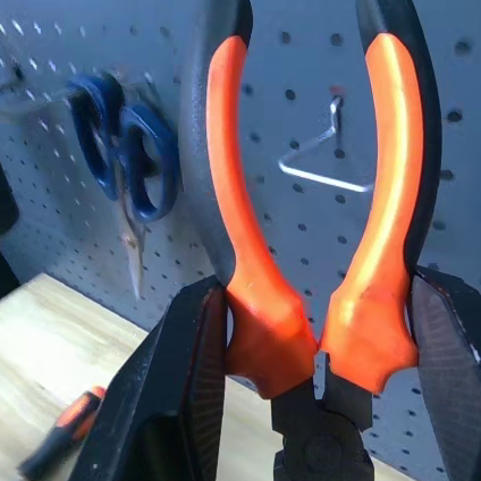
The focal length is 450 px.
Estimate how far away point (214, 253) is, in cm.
9.1
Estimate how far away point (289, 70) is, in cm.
20.0
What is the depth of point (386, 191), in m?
0.091
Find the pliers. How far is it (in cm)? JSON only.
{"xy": [323, 466], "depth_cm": 9.0}
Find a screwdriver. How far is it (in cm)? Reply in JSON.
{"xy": [74, 422], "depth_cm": 37.5}
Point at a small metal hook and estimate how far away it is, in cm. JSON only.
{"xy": [296, 152], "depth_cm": 22.3}
